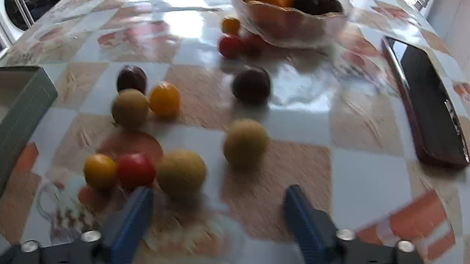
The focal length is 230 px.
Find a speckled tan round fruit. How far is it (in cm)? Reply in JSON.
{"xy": [180, 170], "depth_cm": 10.8}
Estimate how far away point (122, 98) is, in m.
0.14
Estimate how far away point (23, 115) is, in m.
0.15
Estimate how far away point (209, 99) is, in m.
0.17
